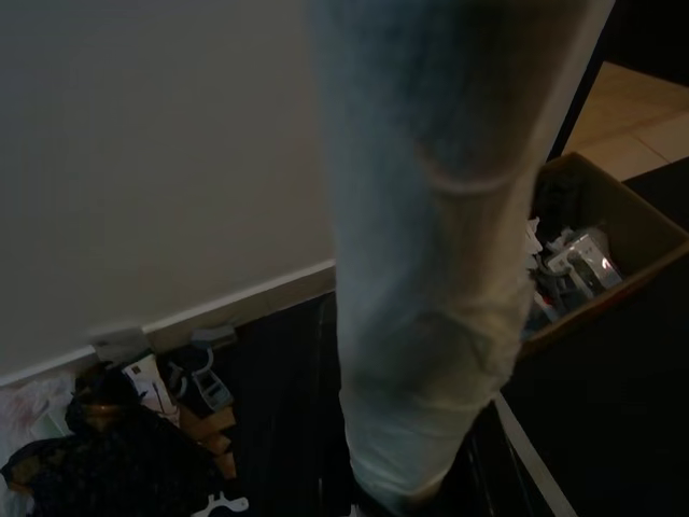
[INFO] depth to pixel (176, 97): 44.7 centimetres
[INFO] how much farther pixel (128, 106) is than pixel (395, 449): 37.3 centimetres
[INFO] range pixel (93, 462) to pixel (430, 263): 69.2 centimetres
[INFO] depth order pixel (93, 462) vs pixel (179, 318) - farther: pixel (179, 318)
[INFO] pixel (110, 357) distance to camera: 70.7 centimetres
